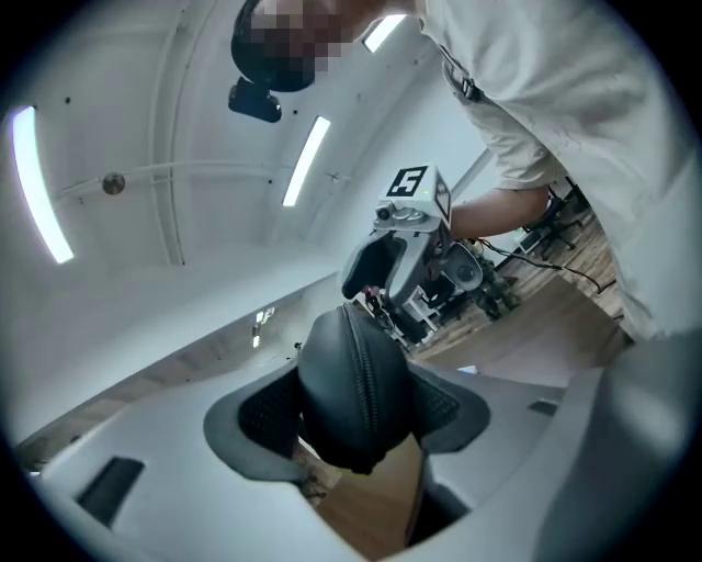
(1) At what distance from the camera does the surface at 231,199 appear (m)?
Solution: Around 1.97 m
(2) Which one is deeper in the image, the surface at 296,209 or the surface at 263,147?
Solution: The surface at 296,209
(3) I'd like to know the distance between the surface at 246,253 and the surface at 263,147. Report lengths in m.
Solution: Around 1.76 m
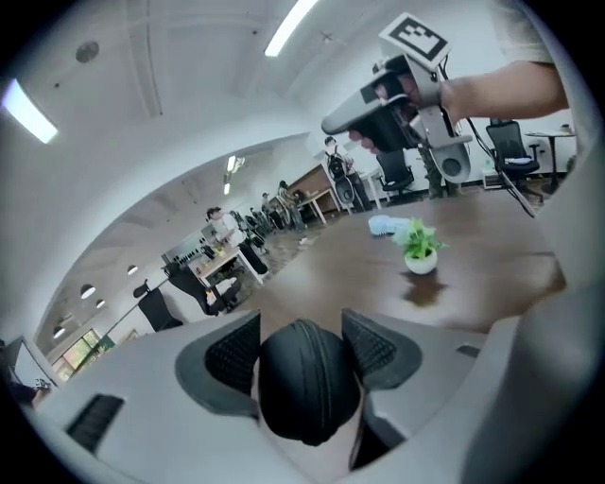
(4) At what distance from the camera does the surface at 396,162 appear (m)?
Solution: Around 2.05 m
(5) Which one is deeper in the image, the surface at 422,307 or the surface at 192,217?
Solution: The surface at 192,217
(6) I'd like to know the distance between the surface at 192,217 and the surface at 269,139. Report lengths in m.
Solution: Around 4.31 m
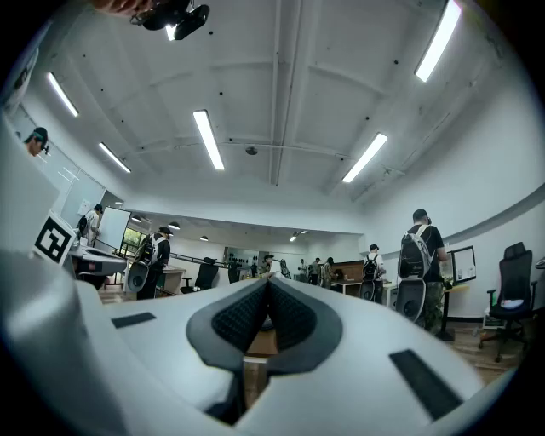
(7) At what distance from the camera does the surface at 375,266 appear (m)?
Solution: Around 2.01 m
(8) I'd like to know the distance between the surface at 213,202 and the surface at 293,157. Report lengths in m.
Solution: Around 2.42 m
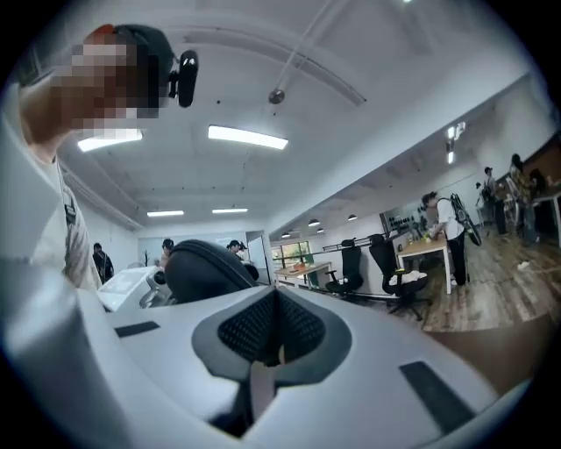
(9) At what distance from the camera does the surface at 337,292 appear (m)?
Solution: Around 1.83 m
(10) I'd like to know the distance between the surface at 290,181 and the surface at 224,168. Report lengths in m.
Solution: Around 2.01 m
